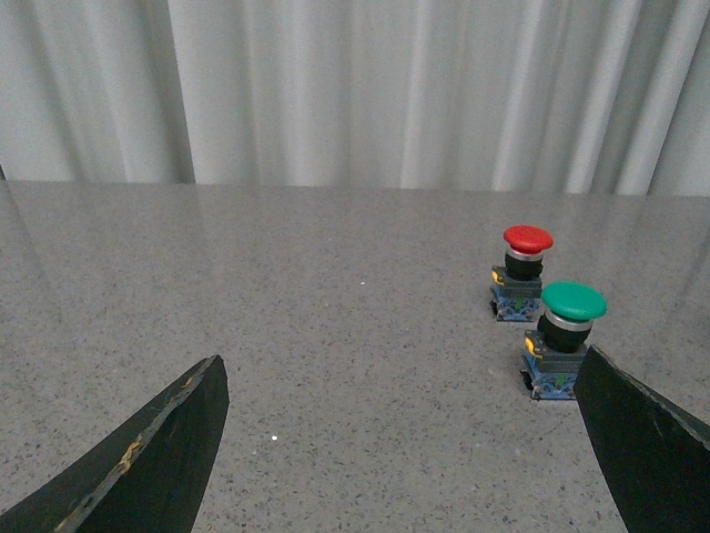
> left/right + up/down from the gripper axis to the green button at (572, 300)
right 12.7 centimeters, down 8.2 centimeters
